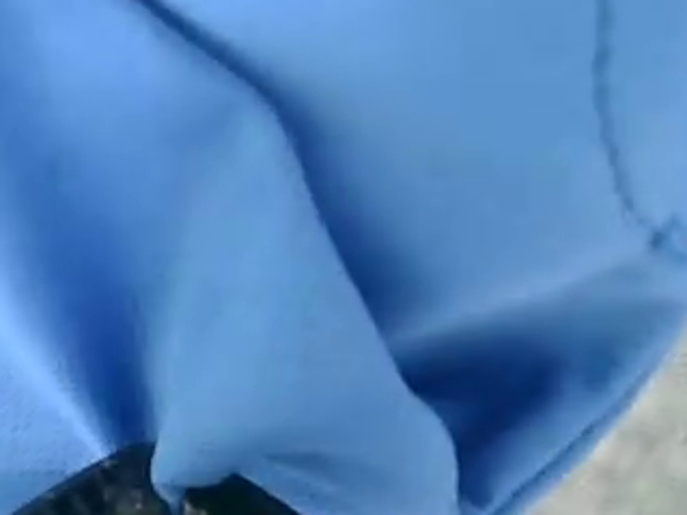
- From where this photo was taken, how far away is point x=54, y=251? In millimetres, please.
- 123 mm from the camera.
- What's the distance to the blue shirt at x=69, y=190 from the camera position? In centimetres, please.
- The depth is 12.0 cm.
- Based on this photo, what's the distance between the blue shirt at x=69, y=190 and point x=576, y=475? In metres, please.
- My estimate is 0.087 m.
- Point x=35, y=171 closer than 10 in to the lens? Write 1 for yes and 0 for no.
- 1
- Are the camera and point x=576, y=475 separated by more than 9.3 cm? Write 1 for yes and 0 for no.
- 1
